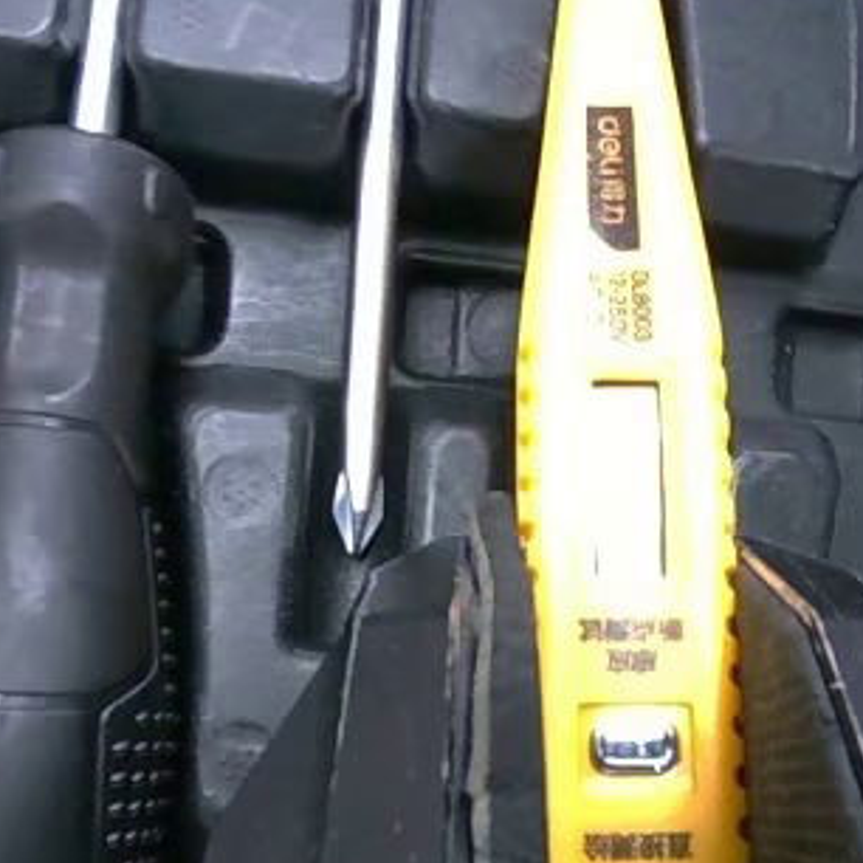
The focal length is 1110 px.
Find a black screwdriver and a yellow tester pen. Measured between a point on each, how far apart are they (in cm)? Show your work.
Black screwdriver: pixel (32, 703), depth ≈ 8.8 cm
Yellow tester pen: pixel (627, 368), depth ≈ 9.5 cm
Difference in the image plane ≈ 5.6 cm
Depth difference = 9.5 - 8.8 = 0.7 cm
Straight-line distance = sqrt(difference in the image plane^2 + depth difference^2) = sqrt(5.6^2 + 0.7^2) = 5.6 cm
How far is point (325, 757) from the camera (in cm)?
6.8
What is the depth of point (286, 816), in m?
0.064
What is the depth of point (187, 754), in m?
0.098
